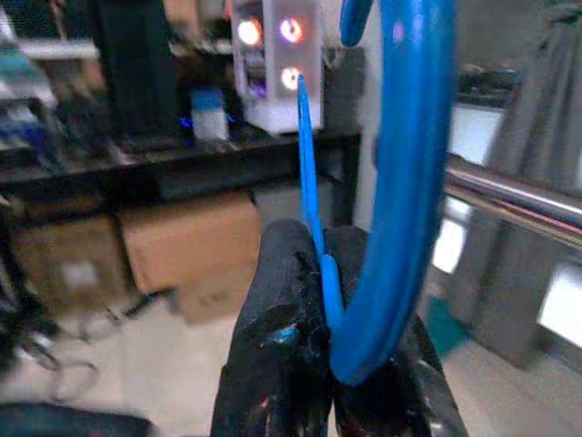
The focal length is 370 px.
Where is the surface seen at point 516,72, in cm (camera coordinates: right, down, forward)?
(58.3, -35.9, 93.4)

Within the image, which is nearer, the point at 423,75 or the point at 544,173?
the point at 423,75

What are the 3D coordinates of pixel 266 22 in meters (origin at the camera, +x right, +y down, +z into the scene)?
(-0.069, -0.530, 1.016)

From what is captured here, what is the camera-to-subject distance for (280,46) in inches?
41.75

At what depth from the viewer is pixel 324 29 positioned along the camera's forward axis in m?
1.110

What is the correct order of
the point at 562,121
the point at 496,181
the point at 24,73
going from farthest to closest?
the point at 24,73 → the point at 562,121 → the point at 496,181

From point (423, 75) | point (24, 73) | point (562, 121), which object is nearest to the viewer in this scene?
point (423, 75)

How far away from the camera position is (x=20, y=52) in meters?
1.059

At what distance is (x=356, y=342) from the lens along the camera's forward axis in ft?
0.191

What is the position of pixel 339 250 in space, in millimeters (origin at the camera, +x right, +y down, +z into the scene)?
(10, 8, 77)

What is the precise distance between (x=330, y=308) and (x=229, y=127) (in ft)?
4.186

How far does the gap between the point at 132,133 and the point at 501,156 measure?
101.3 cm

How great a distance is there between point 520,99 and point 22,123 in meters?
1.329

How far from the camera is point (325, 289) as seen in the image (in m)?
0.067

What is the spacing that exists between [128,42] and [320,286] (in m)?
1.067

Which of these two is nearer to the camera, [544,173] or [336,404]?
[336,404]

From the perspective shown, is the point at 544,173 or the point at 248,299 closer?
the point at 248,299

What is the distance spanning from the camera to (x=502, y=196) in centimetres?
17.9

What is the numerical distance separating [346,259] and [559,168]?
1006mm

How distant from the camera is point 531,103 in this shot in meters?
0.878

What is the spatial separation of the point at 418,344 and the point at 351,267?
18 mm

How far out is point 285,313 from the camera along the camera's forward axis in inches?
2.44

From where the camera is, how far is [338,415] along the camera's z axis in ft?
0.205
